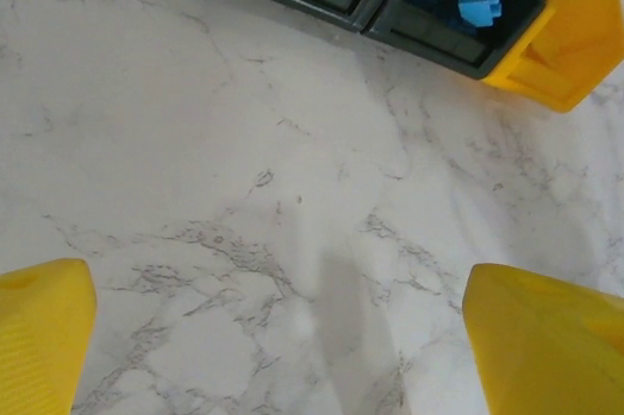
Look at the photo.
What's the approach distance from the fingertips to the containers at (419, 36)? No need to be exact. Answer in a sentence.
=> In the pointing direction, the distance still to close between the jaws and the containers at (419, 36) is 24 centimetres.
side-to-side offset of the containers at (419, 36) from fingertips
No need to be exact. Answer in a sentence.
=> To be in line with the containers at (419, 36), the fingertips should slide 9 centimetres to the right.
